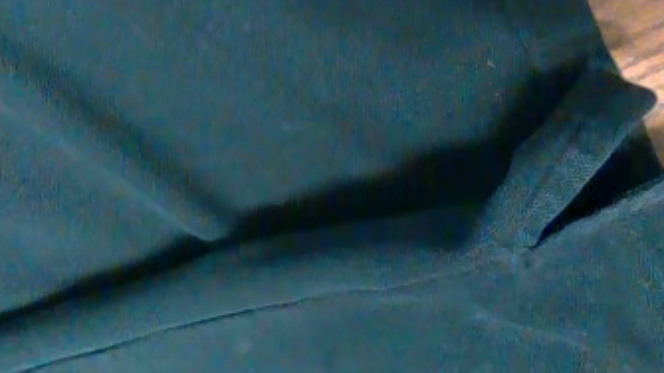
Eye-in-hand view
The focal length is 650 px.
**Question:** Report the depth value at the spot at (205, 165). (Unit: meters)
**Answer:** 0.194 m

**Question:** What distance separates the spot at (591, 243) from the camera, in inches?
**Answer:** 6.8 in

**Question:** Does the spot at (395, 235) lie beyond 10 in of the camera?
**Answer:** no

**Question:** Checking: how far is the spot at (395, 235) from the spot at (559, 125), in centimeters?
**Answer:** 5.5 cm

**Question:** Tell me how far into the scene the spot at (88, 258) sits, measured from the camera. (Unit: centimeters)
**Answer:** 21.1 cm

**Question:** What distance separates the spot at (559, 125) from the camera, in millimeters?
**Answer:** 162 mm

